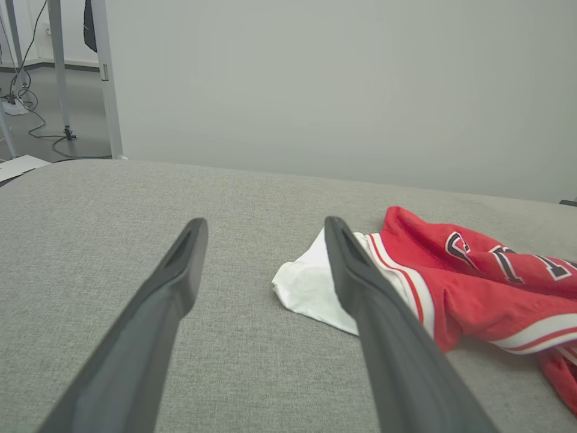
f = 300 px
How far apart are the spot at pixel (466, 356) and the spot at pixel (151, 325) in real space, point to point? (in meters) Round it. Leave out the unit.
0.25

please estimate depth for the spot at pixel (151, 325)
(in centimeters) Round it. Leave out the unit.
7

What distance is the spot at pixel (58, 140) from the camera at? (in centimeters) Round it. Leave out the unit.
116

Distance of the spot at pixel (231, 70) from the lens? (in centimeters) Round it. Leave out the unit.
56

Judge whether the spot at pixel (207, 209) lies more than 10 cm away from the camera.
Yes.

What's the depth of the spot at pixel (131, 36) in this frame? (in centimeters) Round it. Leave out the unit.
52

